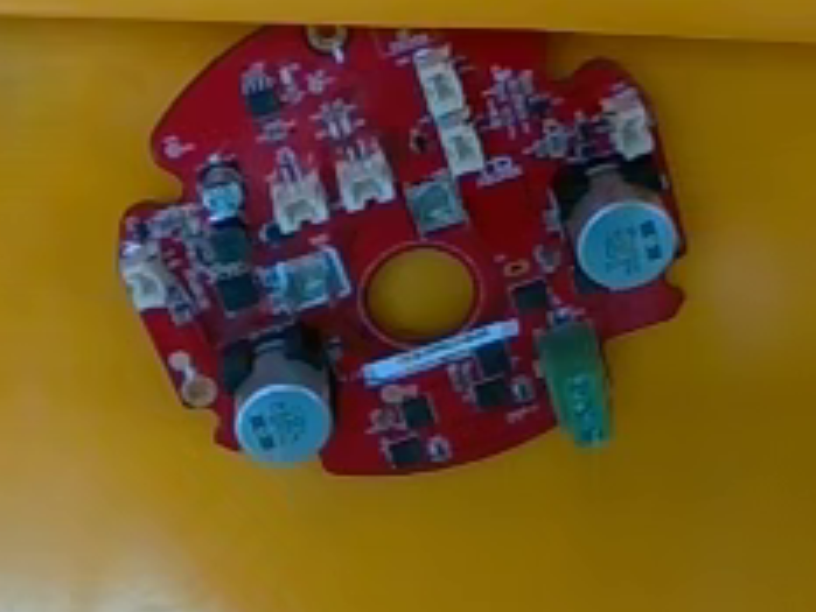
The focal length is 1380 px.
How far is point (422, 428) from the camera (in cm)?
24.7
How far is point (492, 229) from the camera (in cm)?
23.1
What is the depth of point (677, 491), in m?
0.26
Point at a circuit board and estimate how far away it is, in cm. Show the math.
Position in the image: (288, 180)
Opposite edges: (120, 244), (670, 259)
Span in pixels = √((670 − 120)² + (259 − 244)²) = 550 px
True span ≈ 8.8 cm
Distance = focal length × true span / span in pixels = 1380 × 8.8 / 550 = 22.1 cm
